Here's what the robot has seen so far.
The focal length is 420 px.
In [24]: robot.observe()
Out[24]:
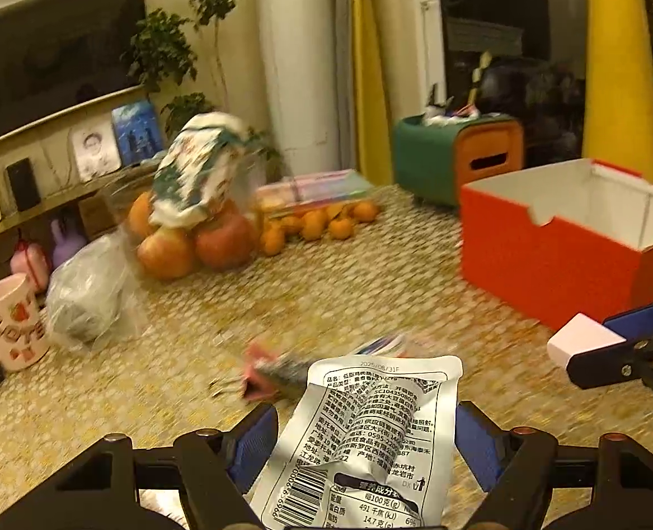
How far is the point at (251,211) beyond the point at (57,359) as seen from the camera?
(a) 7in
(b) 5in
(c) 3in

a

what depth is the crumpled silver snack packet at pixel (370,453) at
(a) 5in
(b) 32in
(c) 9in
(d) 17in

a

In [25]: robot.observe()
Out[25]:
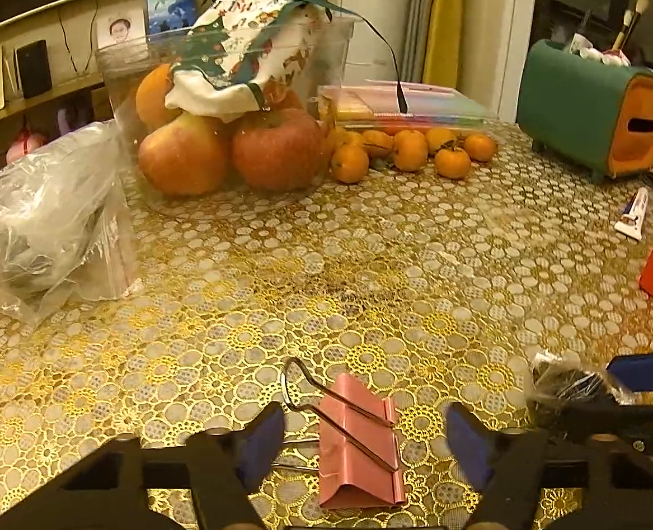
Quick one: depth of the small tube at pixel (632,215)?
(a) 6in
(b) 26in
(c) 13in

c

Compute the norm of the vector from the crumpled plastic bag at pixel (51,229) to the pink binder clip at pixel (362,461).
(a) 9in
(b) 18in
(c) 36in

a

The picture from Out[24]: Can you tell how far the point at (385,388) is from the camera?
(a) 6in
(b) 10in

a

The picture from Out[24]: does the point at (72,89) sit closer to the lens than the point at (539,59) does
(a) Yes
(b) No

a

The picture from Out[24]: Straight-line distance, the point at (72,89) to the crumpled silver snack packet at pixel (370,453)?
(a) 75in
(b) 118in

a

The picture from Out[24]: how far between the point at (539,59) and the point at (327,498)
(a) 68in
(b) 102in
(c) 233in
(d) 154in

b

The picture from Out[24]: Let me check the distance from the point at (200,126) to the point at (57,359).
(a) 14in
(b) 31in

a

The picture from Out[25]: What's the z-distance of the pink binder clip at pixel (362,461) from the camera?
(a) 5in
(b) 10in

a

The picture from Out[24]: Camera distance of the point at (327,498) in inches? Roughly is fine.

5in

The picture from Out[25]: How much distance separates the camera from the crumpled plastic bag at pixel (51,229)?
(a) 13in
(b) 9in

b

